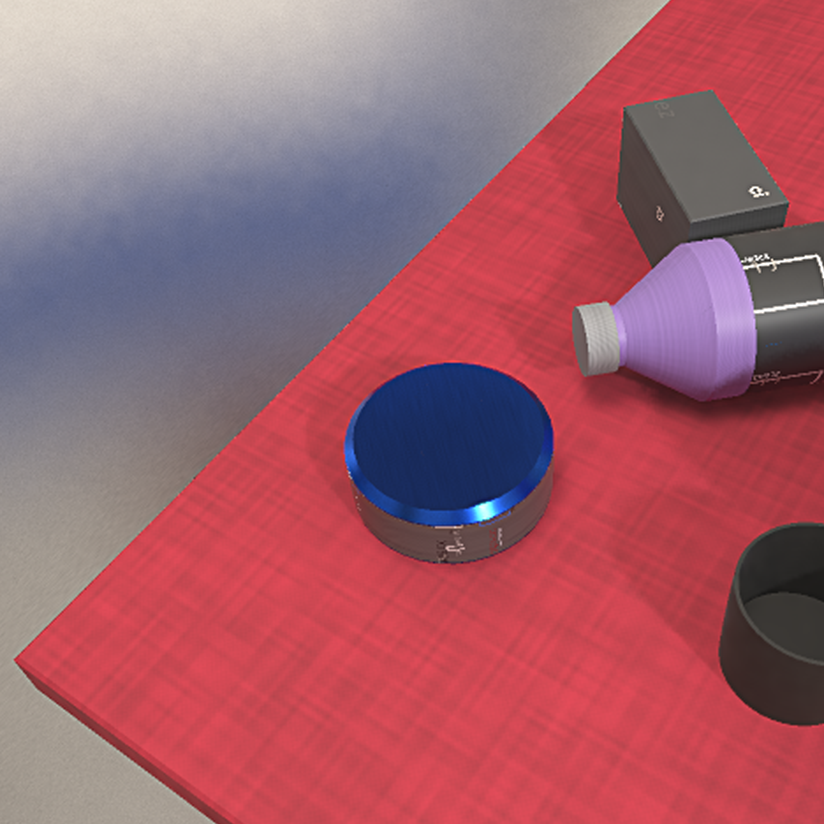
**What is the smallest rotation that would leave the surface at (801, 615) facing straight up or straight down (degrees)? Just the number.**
0

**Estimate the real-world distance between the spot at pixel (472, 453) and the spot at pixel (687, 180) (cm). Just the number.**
16.8

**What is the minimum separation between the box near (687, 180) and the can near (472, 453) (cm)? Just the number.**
10.0

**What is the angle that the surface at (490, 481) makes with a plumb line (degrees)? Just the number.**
90

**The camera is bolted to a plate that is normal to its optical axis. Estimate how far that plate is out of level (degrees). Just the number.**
41

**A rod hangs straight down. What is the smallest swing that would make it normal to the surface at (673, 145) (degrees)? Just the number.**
0

